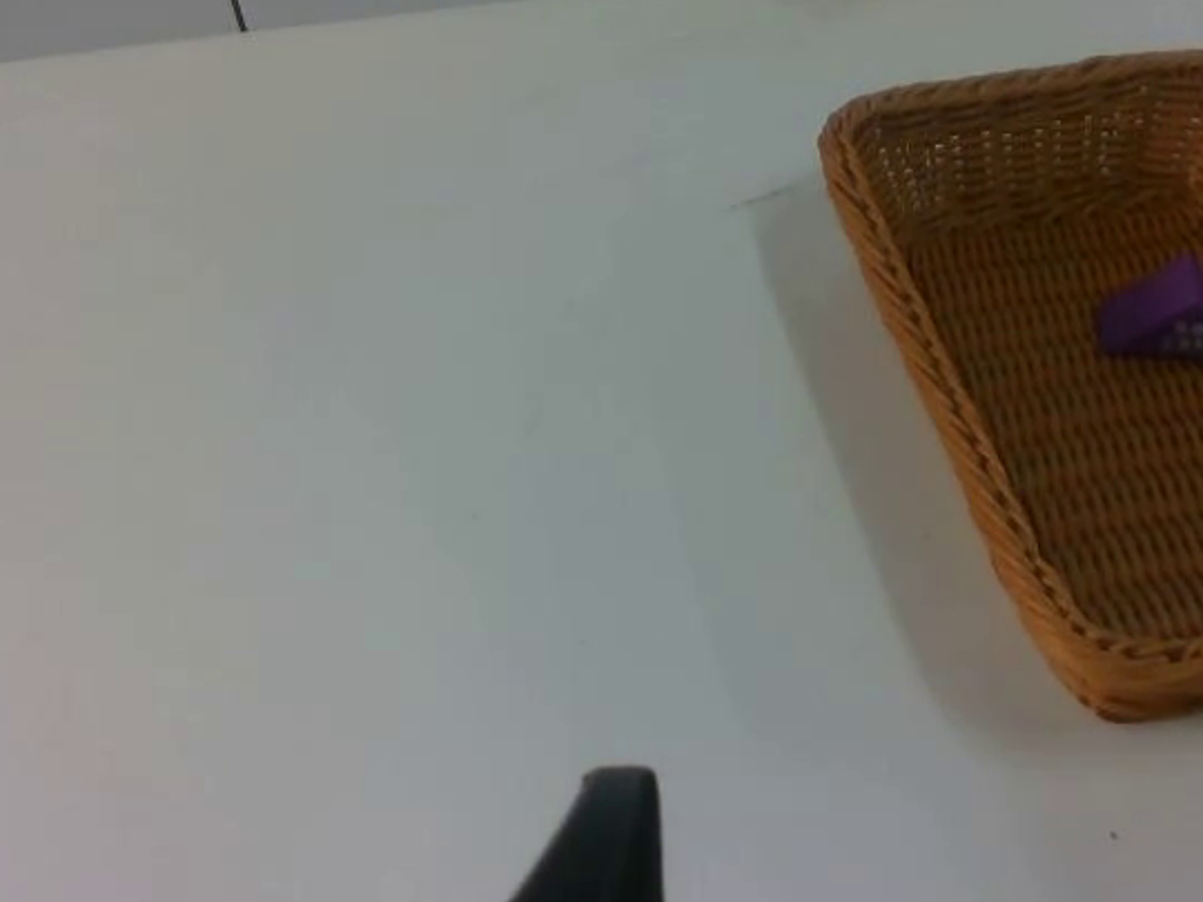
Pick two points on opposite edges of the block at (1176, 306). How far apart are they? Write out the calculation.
Real span ≈ 4.1 cm
Endpoints: (1173, 358), (1180, 256)
Apparent span = √((1180 − 1173)² + (358 − 256)²) = 102 px
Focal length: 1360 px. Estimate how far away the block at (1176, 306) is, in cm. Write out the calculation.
Depth = focal length × real span / apparent span = 1360 × 4.1 / 102 = 54.7 cm
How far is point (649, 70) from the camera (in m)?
0.73
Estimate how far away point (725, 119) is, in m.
0.70
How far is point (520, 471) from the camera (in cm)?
53.8
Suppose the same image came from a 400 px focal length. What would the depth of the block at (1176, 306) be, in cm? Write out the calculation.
Depth = focal length × real span / apparent span = 400 × 4.1 / 102 = 16.1 cm
